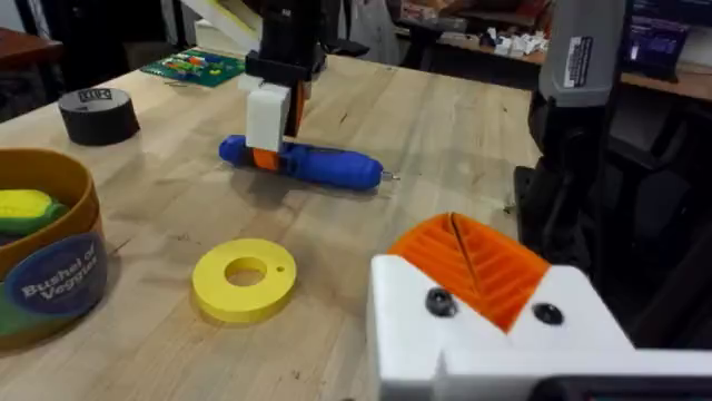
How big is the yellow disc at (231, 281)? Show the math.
True span ≈ 8.5 cm
Edges: (193, 281), (294, 281)
Span in pixels = 294 - 193 = 101 px
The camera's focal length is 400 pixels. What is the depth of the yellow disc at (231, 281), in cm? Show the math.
Depth = focal length × true span / span in pixels = 400 × 8.5 / 101 = 33.7 cm
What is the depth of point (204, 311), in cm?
33.8
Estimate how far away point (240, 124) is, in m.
0.628
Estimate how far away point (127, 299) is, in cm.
34.2
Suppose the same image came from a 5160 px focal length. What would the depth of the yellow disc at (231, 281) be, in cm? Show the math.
Depth = focal length × true span / span in pixels = 5160 × 8.5 / 101 = 434.3 cm
